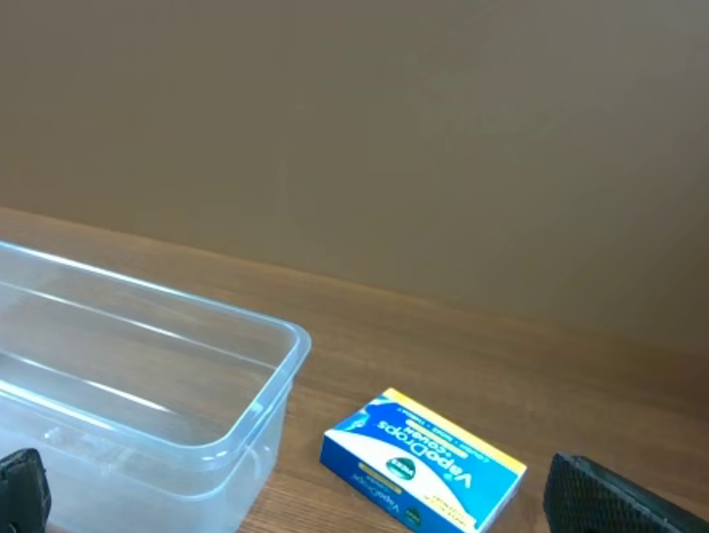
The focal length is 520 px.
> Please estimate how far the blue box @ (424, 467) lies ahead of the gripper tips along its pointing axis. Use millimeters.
182mm
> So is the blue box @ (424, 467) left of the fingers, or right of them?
Right
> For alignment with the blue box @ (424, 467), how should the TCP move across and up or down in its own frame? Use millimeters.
71mm to the right, then 171mm down
